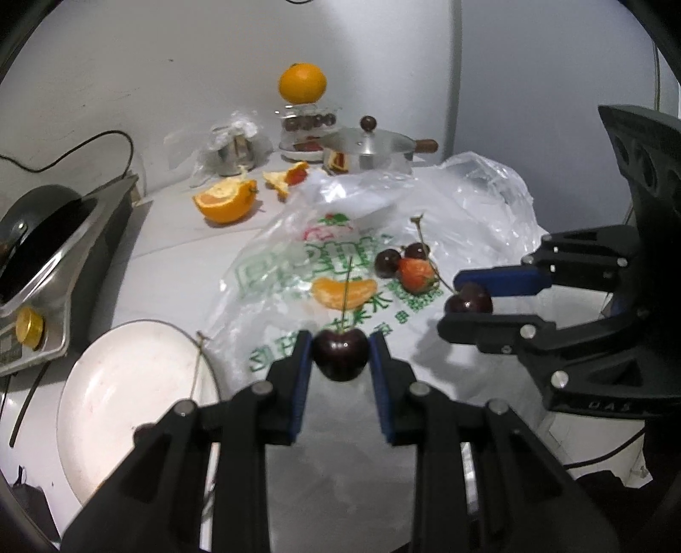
What's the distance from my viewpoint to the spot at pixel <292, 332>? -> Close to 8.4 inches.
What's the distance from my viewpoint to the spot at pixel <517, 89>? -> Close to 13.7 inches.
What's the distance from my viewpoint to the spot at pixel <530, 350>? -> Close to 3.3 inches.
What's the distance from my viewpoint to the spot at pixel <371, 342>? -> Close to 4.4 inches.
What's the distance from my viewpoint to the spot at pixel <190, 355>? -> Close to 6.6 inches.
